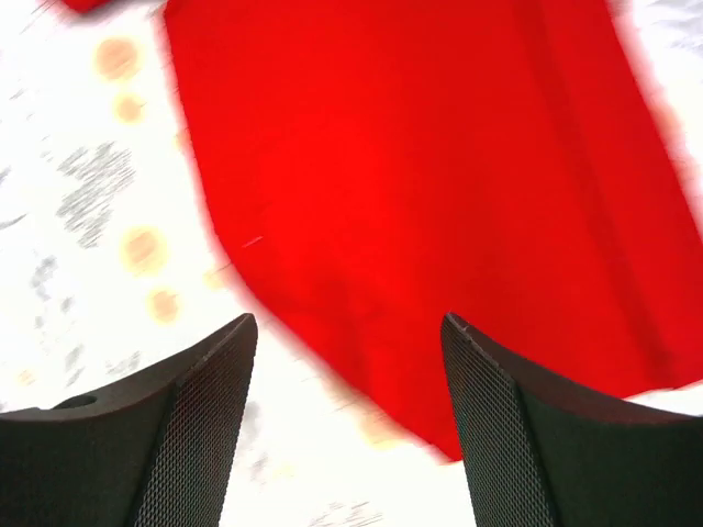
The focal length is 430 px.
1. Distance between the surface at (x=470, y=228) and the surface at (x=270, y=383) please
6.9 in
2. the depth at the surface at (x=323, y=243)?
It's 11.8 in away.
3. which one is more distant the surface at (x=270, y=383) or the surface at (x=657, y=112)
That would be the surface at (x=657, y=112).
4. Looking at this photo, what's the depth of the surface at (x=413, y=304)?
Approximately 11.7 in.
